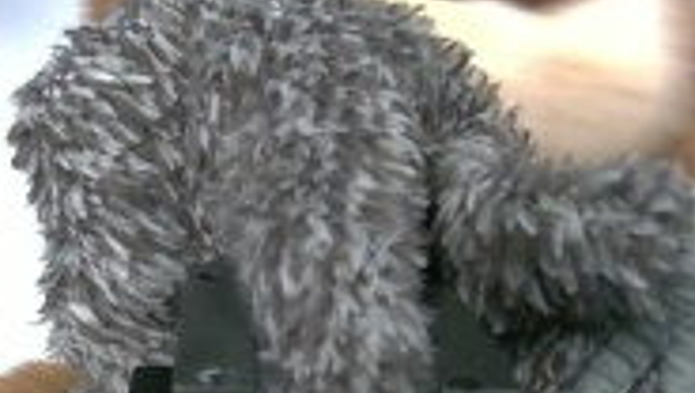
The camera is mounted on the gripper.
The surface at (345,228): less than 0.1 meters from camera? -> Yes
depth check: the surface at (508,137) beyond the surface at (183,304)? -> Yes
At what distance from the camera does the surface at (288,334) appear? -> 0.080 meters.
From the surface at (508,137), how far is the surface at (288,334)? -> They're about 0.046 meters apart.
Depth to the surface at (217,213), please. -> 0.096 meters.
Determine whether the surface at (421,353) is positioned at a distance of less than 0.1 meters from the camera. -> Yes
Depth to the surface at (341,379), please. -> Estimated at 0.075 meters.
